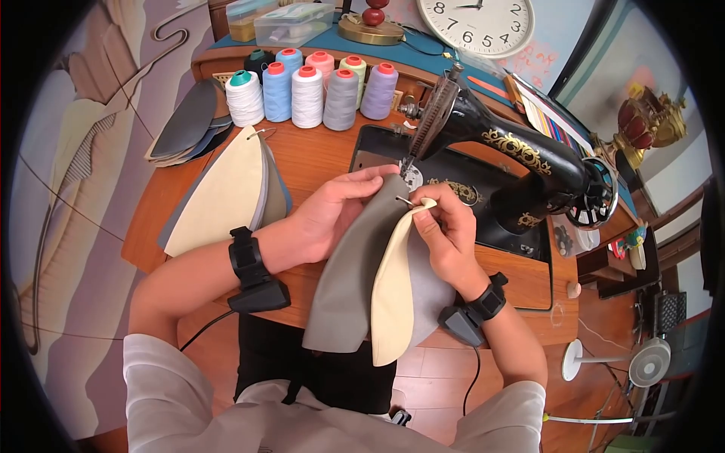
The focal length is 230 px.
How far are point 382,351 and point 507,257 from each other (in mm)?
267

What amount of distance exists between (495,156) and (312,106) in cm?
37.8

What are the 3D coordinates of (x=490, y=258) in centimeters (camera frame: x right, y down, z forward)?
(20.6, 3.4, 34.2)

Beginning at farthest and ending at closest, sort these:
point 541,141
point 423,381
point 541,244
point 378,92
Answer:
1. point 423,381
2. point 541,244
3. point 378,92
4. point 541,141

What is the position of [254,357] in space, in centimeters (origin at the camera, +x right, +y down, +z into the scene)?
(-25.2, 27.4, 43.6)

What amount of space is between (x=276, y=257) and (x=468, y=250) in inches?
8.05

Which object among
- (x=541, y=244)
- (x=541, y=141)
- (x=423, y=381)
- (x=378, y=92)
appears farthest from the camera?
(x=423, y=381)

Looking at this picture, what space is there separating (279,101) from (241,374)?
600mm

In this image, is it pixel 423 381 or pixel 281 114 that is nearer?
pixel 281 114

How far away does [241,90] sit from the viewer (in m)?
0.27

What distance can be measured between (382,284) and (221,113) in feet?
1.31

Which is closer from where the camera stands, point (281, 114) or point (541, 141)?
point (541, 141)

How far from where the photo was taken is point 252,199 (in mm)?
271

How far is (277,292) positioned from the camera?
0.744ft

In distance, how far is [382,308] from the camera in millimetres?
252

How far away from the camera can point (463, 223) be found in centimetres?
21.7

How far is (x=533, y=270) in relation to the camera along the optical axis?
0.36 meters

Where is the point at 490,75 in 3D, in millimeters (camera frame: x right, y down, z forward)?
(309, -399, 405)

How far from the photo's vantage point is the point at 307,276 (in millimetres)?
282

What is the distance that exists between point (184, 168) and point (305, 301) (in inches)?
12.87

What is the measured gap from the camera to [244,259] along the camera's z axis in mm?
214

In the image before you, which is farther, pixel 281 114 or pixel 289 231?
pixel 281 114

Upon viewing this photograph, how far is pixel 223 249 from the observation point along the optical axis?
21.4cm
